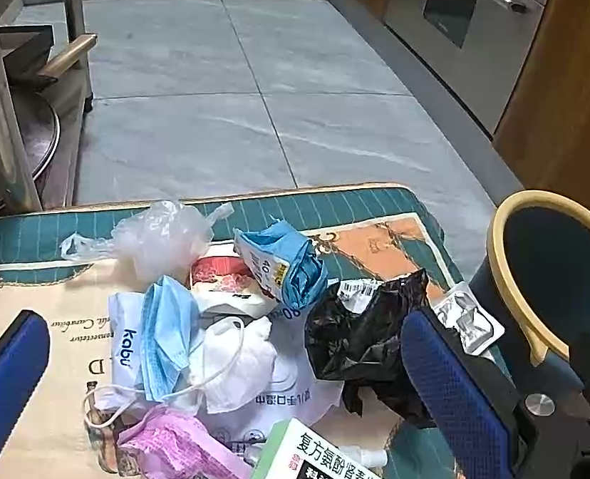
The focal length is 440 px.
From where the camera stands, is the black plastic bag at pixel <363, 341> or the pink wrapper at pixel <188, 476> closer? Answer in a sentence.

Of the black plastic bag at pixel <363, 341> and the pink wrapper at pixel <188, 476>, the one in front from the camera's view is the pink wrapper.

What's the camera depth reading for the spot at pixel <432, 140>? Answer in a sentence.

The estimated depth of the spot at pixel <432, 140> from the camera is 102.3 cm.

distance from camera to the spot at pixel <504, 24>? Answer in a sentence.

The distance from the camera to the spot at pixel <504, 24> is 75.8 cm.

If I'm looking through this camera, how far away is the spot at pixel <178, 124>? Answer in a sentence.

From the lens, the spot at pixel <178, 124> is about 90.0 cm away.

